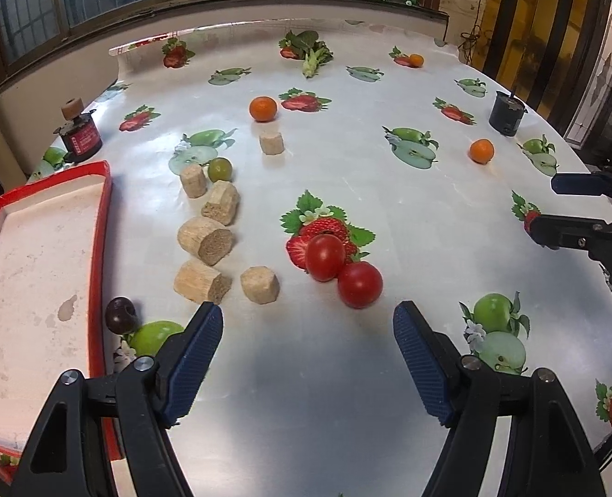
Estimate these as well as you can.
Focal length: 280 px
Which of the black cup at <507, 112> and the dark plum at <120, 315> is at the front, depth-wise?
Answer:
the dark plum
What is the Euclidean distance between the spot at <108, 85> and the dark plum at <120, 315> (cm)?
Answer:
about 156.9 centimeters
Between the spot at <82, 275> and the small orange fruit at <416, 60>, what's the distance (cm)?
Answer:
about 72.8 centimeters
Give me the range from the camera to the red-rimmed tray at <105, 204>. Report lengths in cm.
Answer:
about 23.1 centimeters
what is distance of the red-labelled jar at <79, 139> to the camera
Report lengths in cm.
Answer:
about 28.1 centimeters
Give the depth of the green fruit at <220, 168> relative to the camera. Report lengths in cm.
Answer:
about 26.2 centimeters
